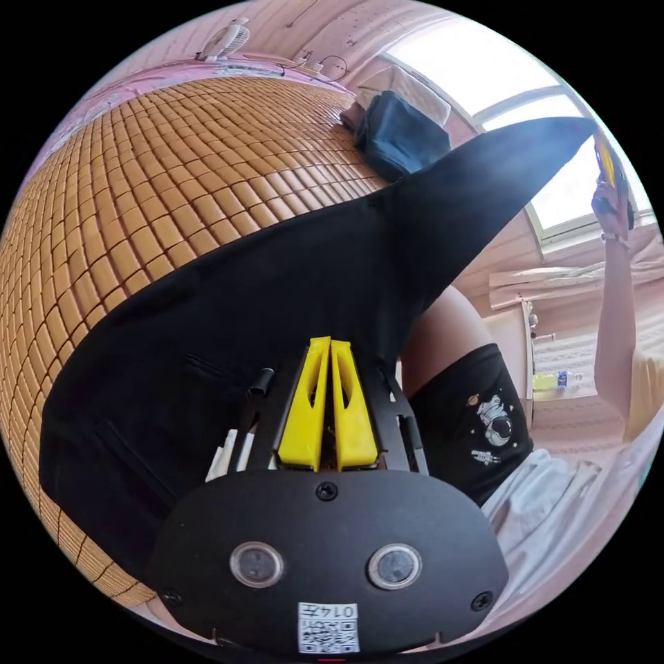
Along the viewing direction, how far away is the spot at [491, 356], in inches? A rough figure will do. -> That's 9 in.
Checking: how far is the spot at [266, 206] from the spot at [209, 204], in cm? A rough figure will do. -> 7 cm or so.
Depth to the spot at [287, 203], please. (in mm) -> 206 mm.
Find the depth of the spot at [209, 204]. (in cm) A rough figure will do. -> The depth is 15 cm.
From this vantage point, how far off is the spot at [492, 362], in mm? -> Around 228 mm.
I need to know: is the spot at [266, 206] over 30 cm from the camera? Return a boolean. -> false
